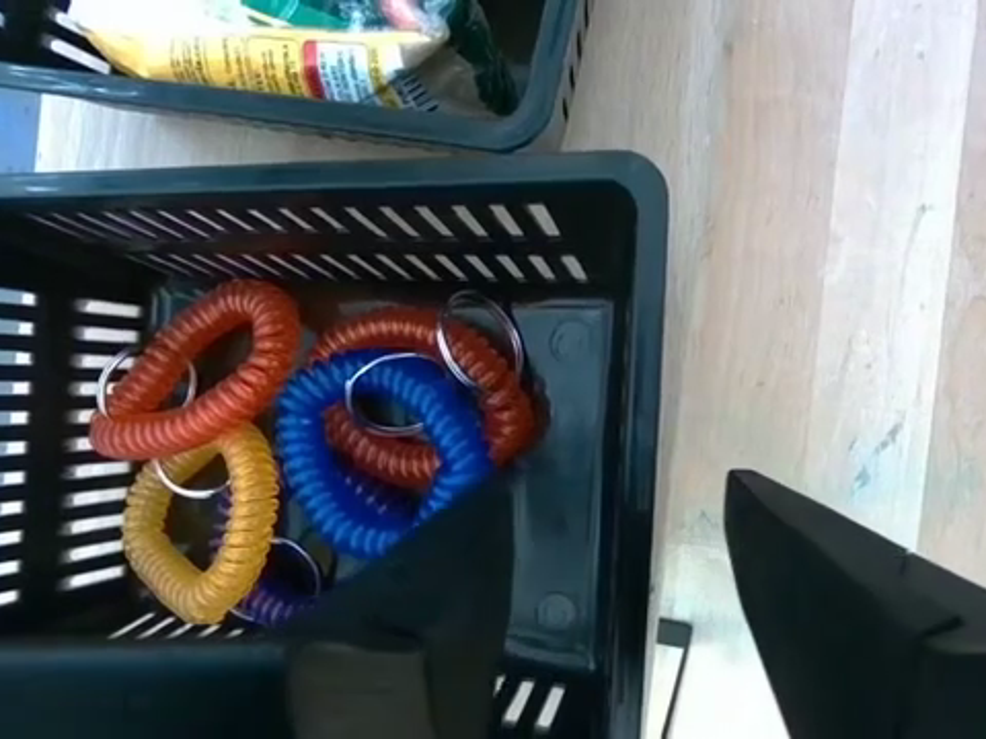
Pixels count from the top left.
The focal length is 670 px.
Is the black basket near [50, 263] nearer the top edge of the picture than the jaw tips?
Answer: yes
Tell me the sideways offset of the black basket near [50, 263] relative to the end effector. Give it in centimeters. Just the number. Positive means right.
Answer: -16.0
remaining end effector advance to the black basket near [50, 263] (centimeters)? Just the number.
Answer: 9.7
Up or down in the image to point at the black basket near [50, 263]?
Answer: up
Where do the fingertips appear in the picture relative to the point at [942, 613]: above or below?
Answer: above
